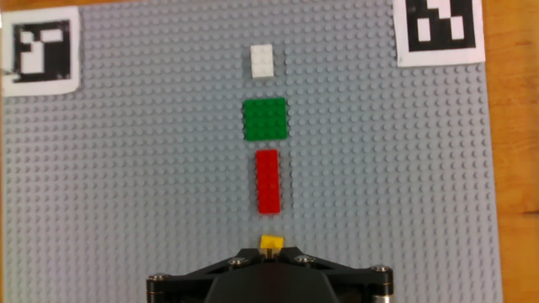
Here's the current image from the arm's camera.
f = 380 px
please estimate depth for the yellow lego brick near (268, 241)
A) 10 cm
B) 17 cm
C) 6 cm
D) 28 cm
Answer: D
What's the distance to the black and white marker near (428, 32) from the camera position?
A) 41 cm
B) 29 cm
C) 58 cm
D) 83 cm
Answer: B
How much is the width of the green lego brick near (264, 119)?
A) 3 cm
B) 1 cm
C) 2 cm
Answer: A
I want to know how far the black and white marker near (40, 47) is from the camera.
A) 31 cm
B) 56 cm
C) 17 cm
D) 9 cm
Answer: A
